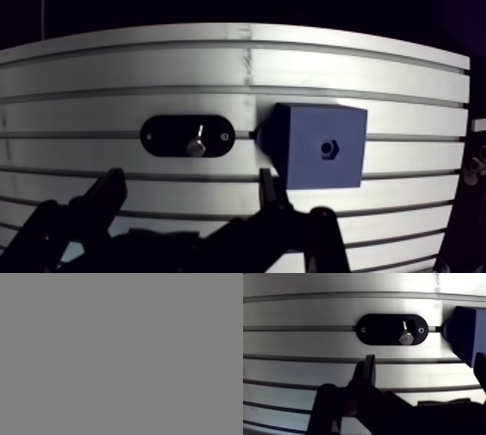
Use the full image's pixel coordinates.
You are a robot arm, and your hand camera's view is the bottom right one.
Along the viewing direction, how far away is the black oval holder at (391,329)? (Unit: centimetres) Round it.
About 29 centimetres.
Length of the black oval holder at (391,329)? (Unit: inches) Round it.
About 4 inches.
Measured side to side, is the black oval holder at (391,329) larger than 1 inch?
Yes.
